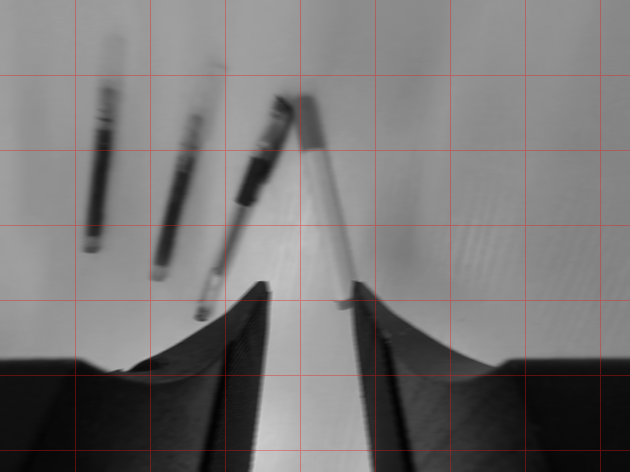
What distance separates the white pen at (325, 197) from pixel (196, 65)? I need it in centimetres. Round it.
11
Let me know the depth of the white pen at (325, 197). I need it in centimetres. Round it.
21
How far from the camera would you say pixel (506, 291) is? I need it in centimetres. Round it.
20
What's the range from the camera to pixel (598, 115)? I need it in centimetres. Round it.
18
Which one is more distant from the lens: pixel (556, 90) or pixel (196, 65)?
pixel (196, 65)
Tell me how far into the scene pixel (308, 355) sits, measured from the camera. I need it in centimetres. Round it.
23
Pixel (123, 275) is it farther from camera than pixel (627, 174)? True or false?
true
